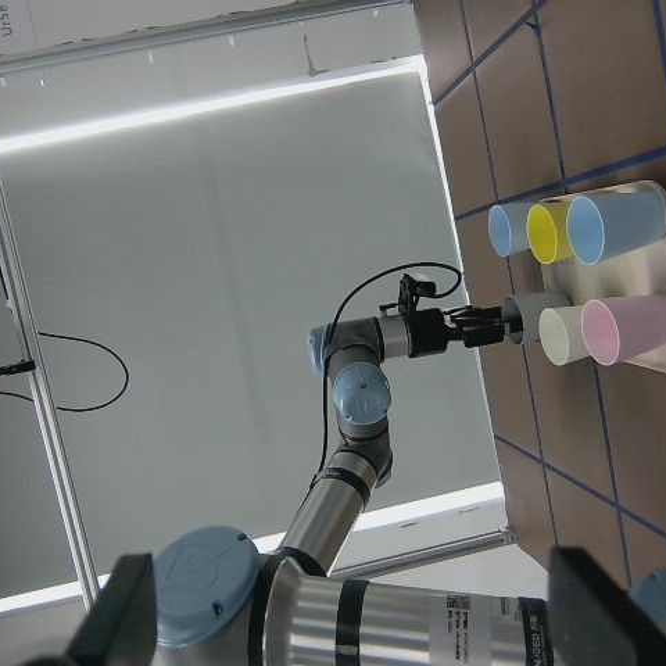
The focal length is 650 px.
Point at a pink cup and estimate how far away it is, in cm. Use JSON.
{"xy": [623, 326], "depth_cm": 70.1}
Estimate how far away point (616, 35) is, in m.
0.724
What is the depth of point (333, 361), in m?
0.936
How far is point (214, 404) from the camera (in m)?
1.897
